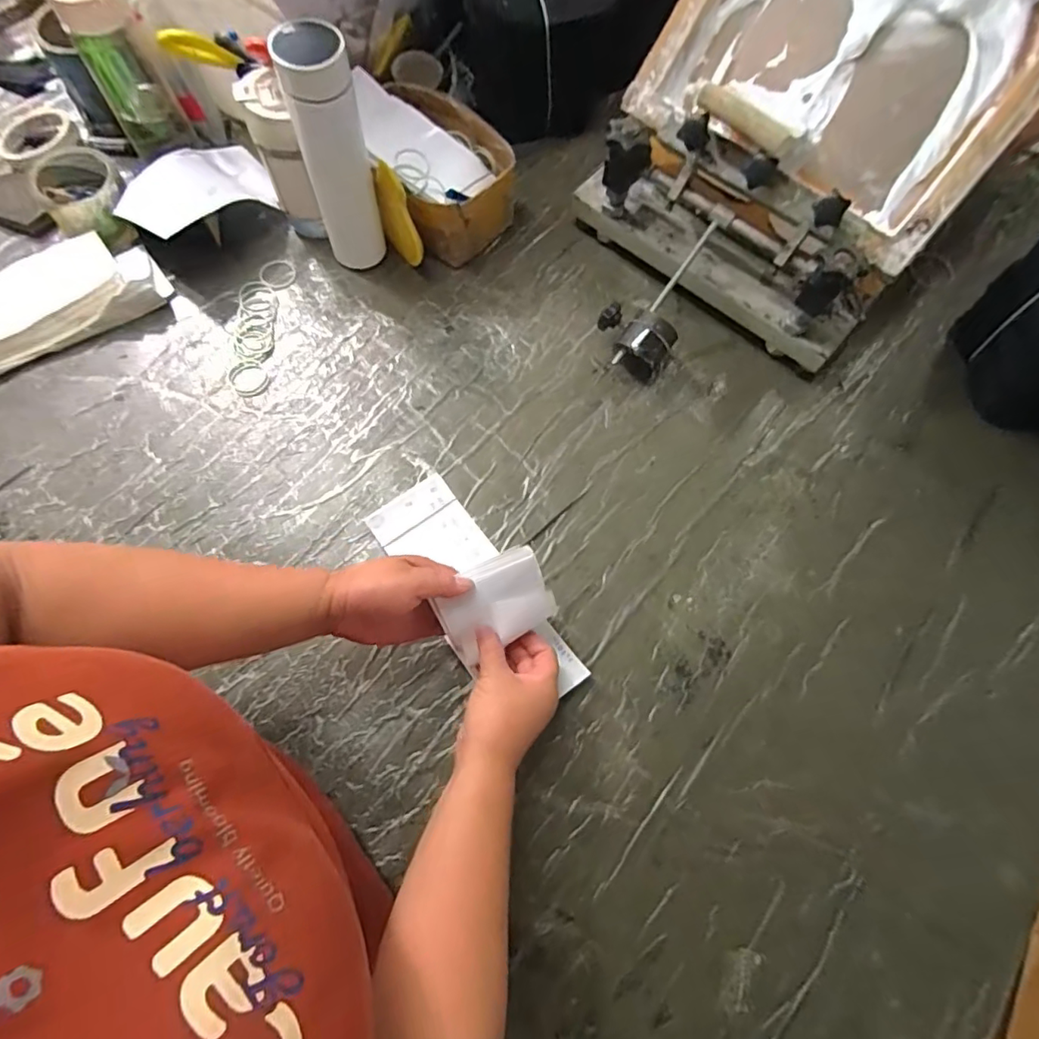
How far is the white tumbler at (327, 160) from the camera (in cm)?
58.1
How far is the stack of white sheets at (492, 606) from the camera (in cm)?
47.4
